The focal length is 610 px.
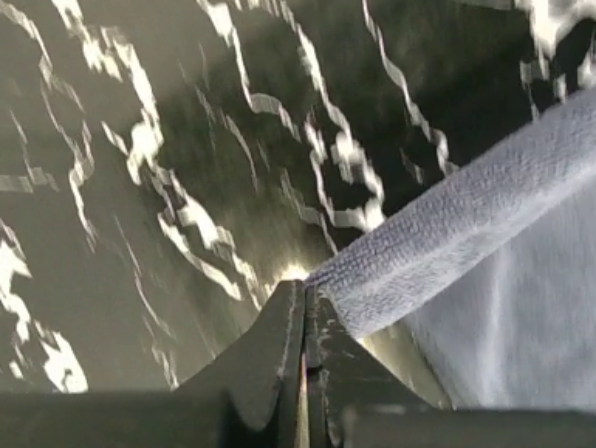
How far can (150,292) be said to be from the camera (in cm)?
25.3

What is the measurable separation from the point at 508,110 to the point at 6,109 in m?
0.199

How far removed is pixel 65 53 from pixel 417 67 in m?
0.138

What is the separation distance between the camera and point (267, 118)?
23.5 cm

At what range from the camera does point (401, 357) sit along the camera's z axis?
0.809ft

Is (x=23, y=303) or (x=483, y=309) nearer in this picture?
(x=483, y=309)

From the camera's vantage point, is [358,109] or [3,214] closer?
[358,109]

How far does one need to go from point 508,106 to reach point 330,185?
73 millimetres

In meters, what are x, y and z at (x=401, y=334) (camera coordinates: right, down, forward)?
(0.042, 0.045, 0.244)

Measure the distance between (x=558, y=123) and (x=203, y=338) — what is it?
0.165 m

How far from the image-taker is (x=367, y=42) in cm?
22.6

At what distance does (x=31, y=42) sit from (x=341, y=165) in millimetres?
132

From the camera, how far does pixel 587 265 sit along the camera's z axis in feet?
0.753

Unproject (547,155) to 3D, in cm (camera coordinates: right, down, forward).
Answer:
(6.3, -1.7, 15.0)

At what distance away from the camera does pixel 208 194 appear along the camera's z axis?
0.798ft

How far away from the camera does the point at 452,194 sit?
0.152 metres

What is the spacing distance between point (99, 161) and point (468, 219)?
15.7cm

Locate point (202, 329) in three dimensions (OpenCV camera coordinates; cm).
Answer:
(-4.0, 4.4, 25.3)

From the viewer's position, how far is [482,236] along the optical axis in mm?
155

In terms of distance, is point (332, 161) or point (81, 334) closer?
point (332, 161)

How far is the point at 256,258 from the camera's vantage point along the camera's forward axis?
245 millimetres
